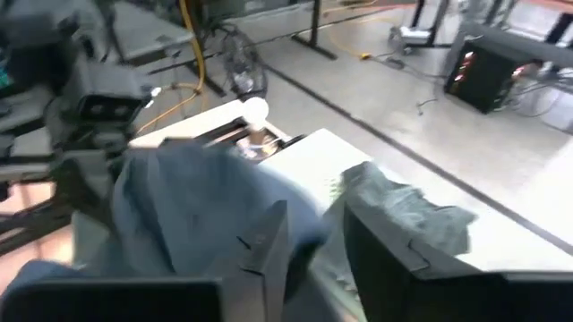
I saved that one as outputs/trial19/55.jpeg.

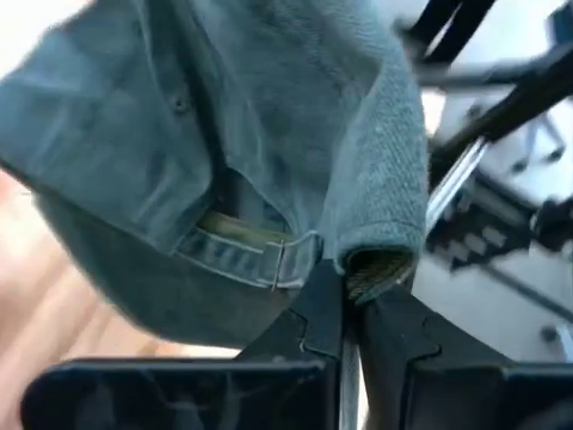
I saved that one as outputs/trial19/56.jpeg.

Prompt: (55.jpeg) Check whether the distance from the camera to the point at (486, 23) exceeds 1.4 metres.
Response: Yes

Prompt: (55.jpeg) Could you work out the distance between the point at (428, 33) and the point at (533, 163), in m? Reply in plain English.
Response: I get 1.85 metres.

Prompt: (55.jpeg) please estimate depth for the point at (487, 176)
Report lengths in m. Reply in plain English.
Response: Depth: 1.96 metres.

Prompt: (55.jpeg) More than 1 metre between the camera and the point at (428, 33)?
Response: Yes

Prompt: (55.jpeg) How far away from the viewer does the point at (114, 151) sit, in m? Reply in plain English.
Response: It's about 0.25 metres away.

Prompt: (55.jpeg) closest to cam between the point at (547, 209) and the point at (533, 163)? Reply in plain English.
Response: the point at (547, 209)

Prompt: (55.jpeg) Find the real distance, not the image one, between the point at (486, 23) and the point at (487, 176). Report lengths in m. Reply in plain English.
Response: That's roughly 1.56 metres.

